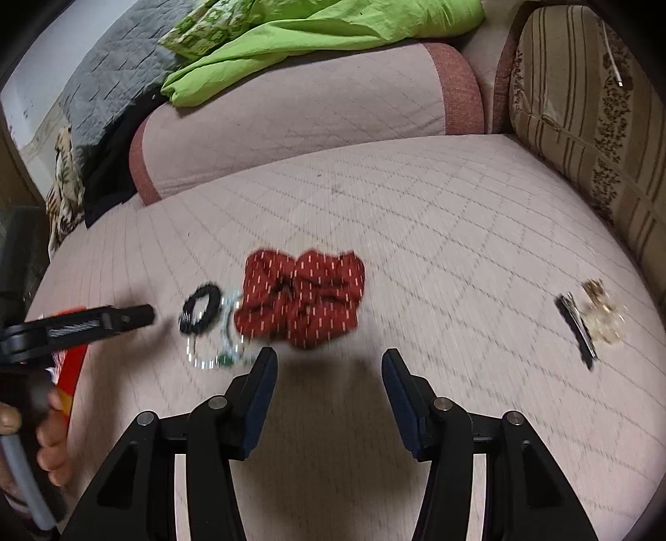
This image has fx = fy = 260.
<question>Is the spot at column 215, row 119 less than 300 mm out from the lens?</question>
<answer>no</answer>
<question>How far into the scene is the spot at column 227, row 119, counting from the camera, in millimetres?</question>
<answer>Around 373 mm.</answer>
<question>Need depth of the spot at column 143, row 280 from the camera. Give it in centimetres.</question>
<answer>That's 27.3 cm.</answer>
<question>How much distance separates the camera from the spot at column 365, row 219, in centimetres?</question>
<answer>The depth is 24.5 cm.</answer>
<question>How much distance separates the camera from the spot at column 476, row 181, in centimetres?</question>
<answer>25.5 cm, roughly.</answer>
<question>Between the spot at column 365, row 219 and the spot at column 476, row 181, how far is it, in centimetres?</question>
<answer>Roughly 15.8 cm in a straight line.</answer>
